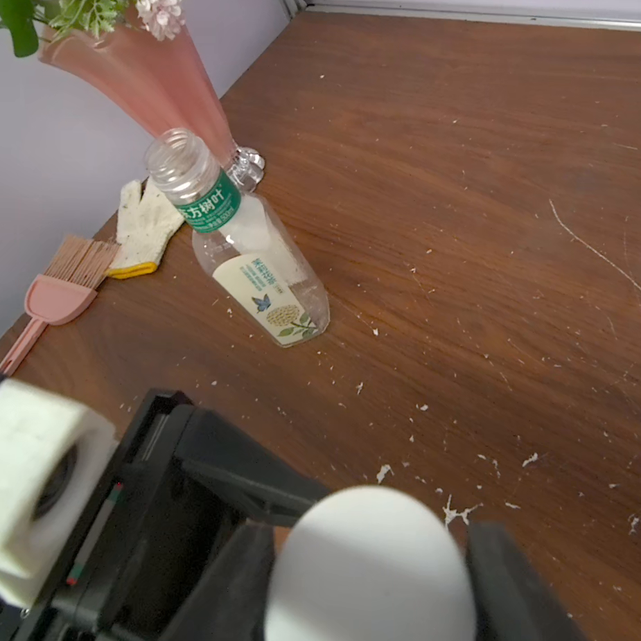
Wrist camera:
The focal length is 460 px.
1. Which way, right or left, should the robot turn its wrist to bring the pink vase to the middle of the picture?
Options: left | right
left
2. In image coordinates where y increases downward, which object has the bigger y value: the pink vase or the bottle seen at <246, 251>?
Options: the pink vase | the bottle
the bottle
3. If this photo were mirrored by mistake, on which side of the pink vase would the bottle seen at <246, 251> appear, right or left?
Options: right | left
left
